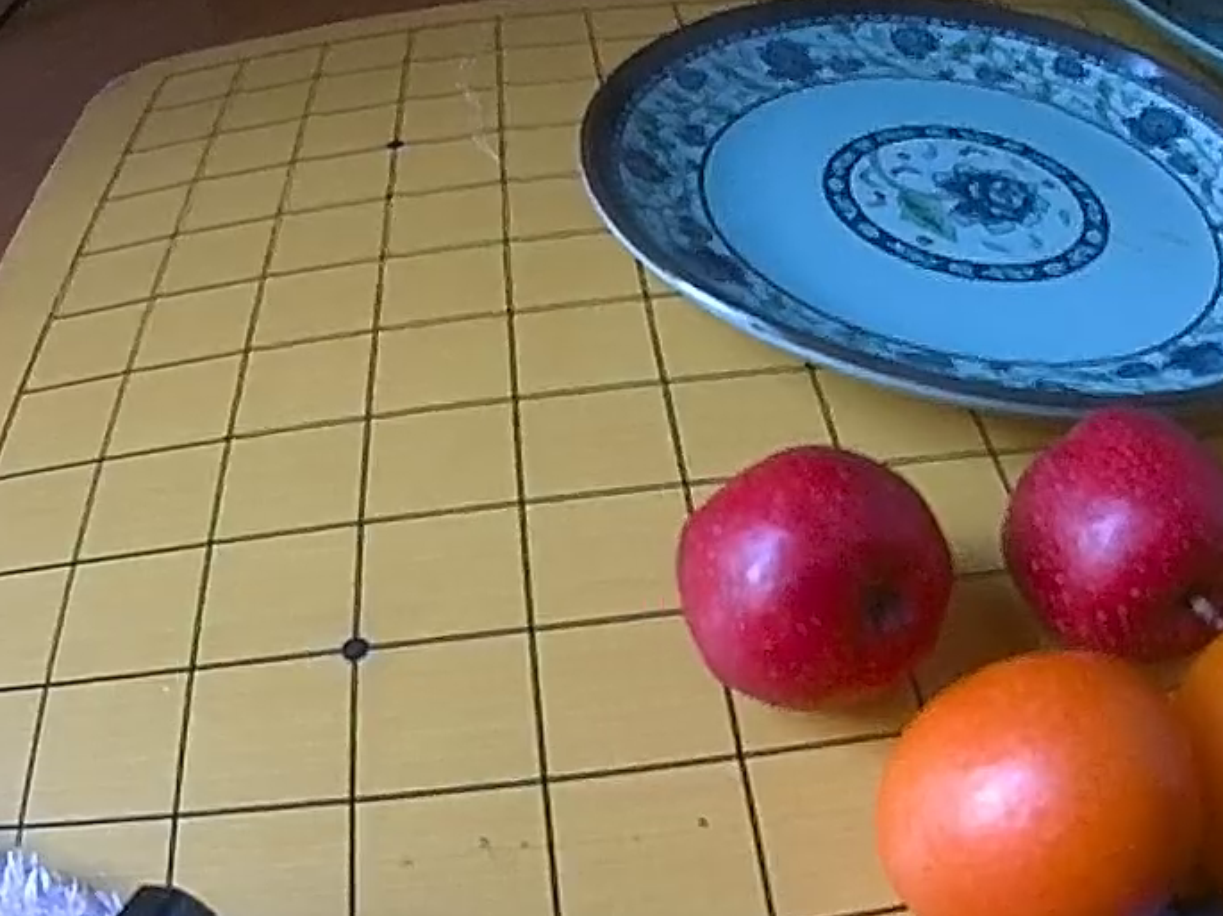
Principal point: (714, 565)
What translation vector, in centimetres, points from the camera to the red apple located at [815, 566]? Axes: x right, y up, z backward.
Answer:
[1.5, 0.2, -11.5]
